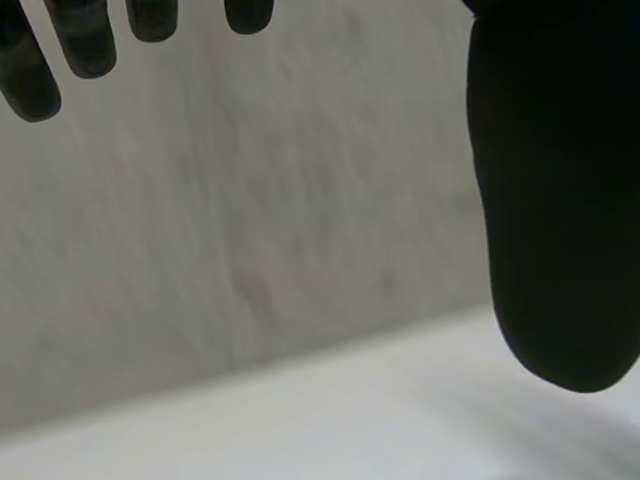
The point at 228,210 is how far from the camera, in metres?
0.672m.
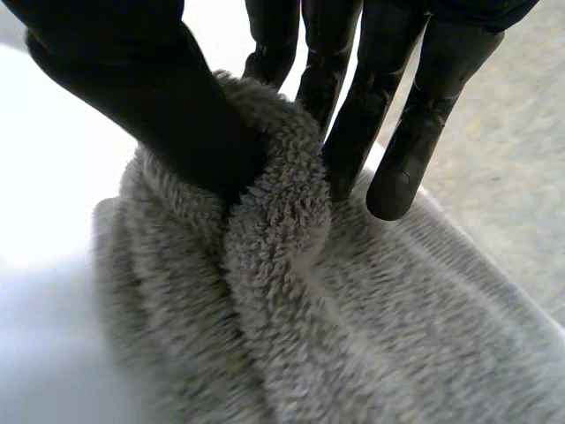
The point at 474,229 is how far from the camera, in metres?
0.626m.
